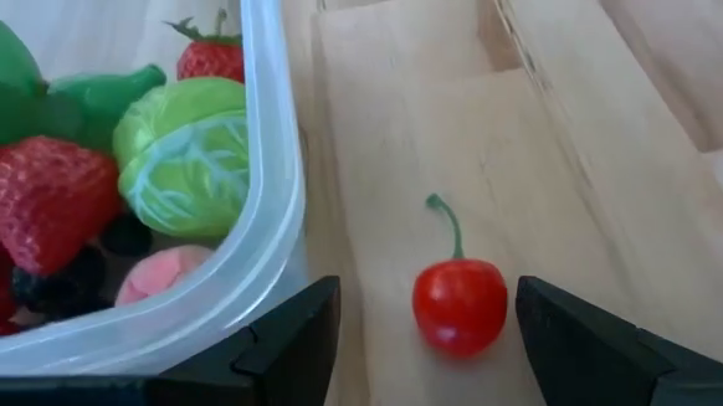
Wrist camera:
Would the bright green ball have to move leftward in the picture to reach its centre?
No
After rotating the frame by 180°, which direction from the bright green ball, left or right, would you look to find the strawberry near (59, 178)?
Right
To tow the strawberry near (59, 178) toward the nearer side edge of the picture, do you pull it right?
No
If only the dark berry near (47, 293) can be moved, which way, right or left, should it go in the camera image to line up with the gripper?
Right
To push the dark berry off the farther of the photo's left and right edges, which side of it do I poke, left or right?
Left
